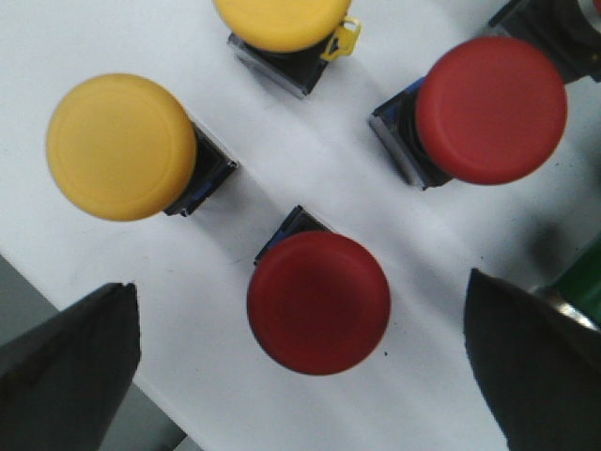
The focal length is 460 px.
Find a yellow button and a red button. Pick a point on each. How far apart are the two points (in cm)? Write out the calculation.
Yellow button: at (122, 140), depth ≈ 11.8 cm
Red button: at (317, 288), depth ≈ 12.1 cm
Gap across the image ≈ 6.3 cm
Depth gap = 12.1 − 11.8 = 0.3 cm
Straight-line distance = √(gap across the image² + depth gap²) = √(6.3² + 0.3²) = 6.3 cm
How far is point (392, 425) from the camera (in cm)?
19.9
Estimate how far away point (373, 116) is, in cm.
17.8
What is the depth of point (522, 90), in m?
0.118
